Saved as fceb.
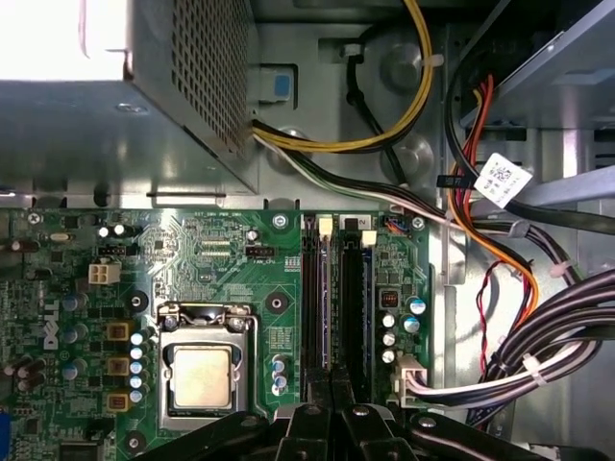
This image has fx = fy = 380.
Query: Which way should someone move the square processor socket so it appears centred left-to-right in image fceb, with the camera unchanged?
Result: Right
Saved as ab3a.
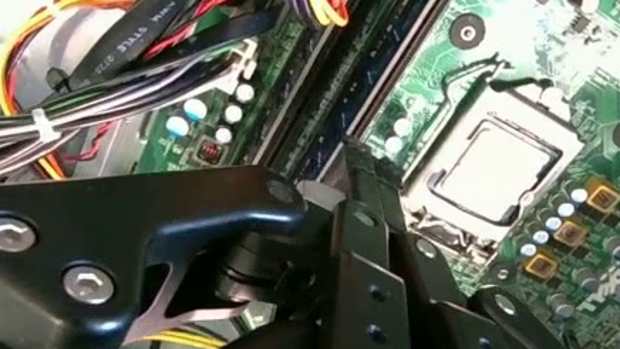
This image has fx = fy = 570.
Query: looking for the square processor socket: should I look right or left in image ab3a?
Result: Right
